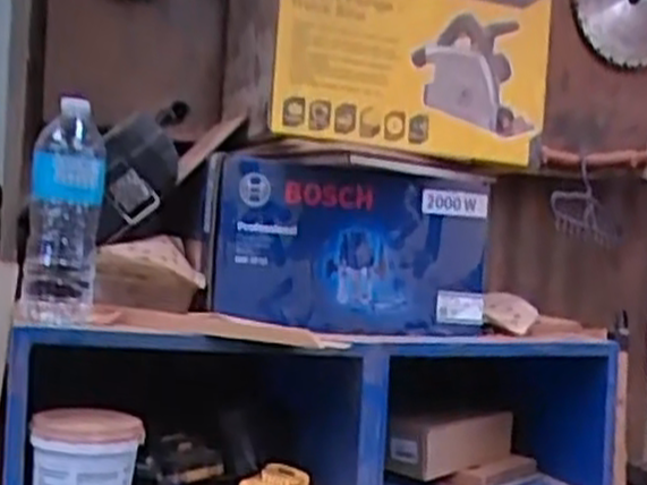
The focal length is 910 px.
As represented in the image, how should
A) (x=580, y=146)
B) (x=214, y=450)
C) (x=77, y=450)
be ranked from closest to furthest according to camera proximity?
(x=77, y=450) < (x=214, y=450) < (x=580, y=146)

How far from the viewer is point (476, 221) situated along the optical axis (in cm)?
124.1

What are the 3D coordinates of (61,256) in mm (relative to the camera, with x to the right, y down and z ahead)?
(-298, 16, 1044)

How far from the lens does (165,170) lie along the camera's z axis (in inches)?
46.54

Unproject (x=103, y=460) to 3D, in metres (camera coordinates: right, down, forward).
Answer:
(-0.237, 0.235, 0.987)

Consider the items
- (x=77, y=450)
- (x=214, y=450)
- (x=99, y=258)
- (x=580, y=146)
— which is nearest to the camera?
(x=77, y=450)

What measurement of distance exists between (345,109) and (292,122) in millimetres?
82

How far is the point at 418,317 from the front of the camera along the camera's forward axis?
3.971 ft

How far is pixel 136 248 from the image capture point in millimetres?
1143

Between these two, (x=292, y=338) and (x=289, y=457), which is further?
(x=289, y=457)

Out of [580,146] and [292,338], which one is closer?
[292,338]

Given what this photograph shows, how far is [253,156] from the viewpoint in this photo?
116.8 centimetres

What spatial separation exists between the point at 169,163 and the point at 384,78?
0.988ft

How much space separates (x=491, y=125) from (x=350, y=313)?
31.2cm

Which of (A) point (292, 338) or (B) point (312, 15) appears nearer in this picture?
(A) point (292, 338)

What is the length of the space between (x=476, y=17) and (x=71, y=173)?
22.01 inches

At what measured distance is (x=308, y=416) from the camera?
1.165 metres

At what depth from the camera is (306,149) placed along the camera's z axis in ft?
3.688

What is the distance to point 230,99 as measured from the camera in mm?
1321

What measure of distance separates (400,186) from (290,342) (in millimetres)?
269

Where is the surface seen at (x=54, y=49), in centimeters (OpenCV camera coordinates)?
(-39.5, -28.5, 135.1)

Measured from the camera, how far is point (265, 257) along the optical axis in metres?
1.133

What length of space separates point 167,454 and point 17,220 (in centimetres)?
37.0
